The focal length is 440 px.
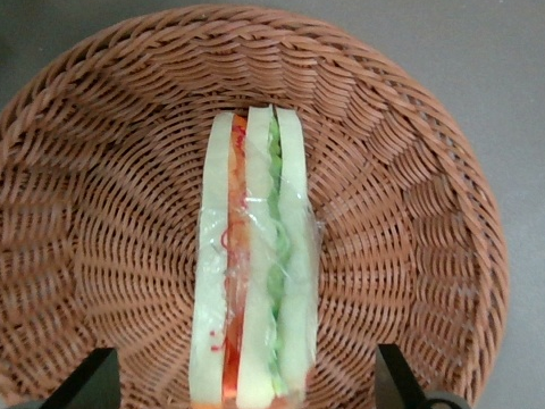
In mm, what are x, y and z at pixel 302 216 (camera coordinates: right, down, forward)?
(14, 6, 205)

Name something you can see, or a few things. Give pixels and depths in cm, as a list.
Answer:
- sandwich [252,299]: 17.4 cm
- basket [68,226]: 28.4 cm

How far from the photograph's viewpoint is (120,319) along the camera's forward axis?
293 millimetres

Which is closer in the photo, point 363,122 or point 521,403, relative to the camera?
point 363,122

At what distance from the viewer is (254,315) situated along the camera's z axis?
171 mm

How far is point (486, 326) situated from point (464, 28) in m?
0.169

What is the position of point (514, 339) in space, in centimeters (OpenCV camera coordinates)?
(15.9, 8.8, 27.3)

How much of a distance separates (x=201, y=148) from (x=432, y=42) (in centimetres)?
14.9

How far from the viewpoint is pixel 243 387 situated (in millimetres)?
160

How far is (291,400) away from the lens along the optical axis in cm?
16.9

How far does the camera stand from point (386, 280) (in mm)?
264

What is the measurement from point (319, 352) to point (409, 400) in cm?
17.2

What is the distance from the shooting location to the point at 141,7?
0.883 feet

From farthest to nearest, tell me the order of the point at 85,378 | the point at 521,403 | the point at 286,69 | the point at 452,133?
the point at 521,403 → the point at 286,69 → the point at 452,133 → the point at 85,378

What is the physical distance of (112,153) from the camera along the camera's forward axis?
273 millimetres

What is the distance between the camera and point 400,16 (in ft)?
0.826

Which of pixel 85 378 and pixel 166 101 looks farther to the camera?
pixel 166 101

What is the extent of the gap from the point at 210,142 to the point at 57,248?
0.420ft
